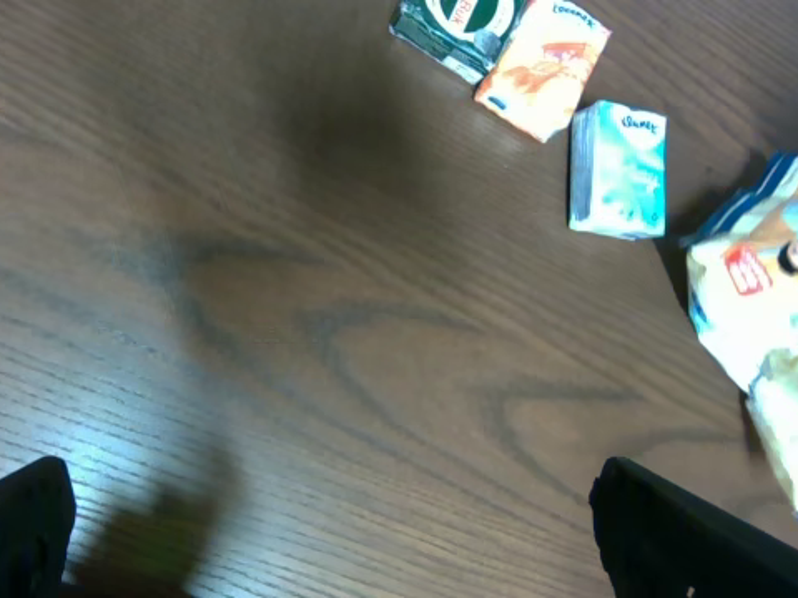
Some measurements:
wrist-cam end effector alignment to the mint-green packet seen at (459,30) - Right by 2.8 in, then up by 3.0 in.
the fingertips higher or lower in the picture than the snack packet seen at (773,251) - Lower.
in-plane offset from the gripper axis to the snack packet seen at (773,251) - Right by 10.7 in, then down by 1.7 in.
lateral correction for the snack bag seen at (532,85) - Right.
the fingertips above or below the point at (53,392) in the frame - Below.
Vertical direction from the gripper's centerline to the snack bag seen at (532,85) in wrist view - Up.
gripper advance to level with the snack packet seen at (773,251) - 9.2 in.
